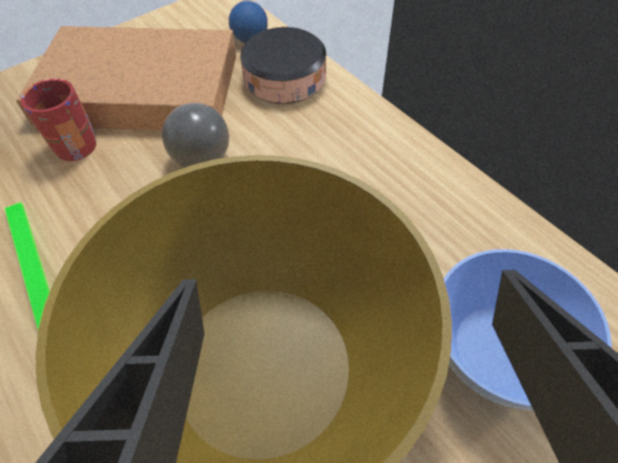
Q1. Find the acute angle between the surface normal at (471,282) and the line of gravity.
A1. about 62 degrees

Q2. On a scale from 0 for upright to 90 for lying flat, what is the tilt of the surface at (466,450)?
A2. about 90 degrees

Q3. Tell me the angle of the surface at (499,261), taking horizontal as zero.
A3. about 78 degrees

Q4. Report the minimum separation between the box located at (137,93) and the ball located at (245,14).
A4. about 1 cm

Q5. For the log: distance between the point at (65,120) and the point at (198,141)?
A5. about 12 cm

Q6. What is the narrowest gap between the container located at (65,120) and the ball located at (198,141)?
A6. about 7 cm

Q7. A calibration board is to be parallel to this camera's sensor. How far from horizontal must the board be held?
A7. about 35 degrees

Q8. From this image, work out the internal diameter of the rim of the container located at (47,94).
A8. about 4 cm

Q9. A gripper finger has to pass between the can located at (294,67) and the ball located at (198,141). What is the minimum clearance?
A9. about 6 cm

